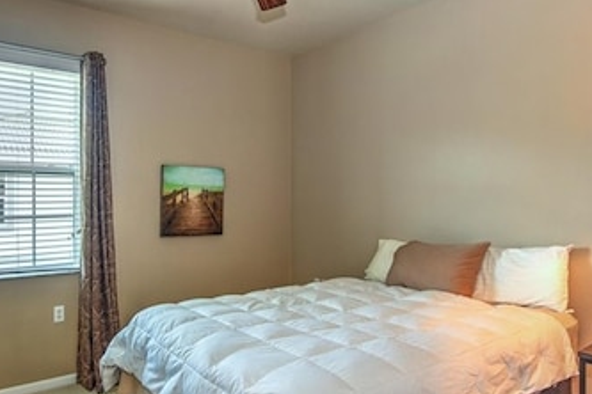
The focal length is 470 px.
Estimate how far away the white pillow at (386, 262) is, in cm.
357.3
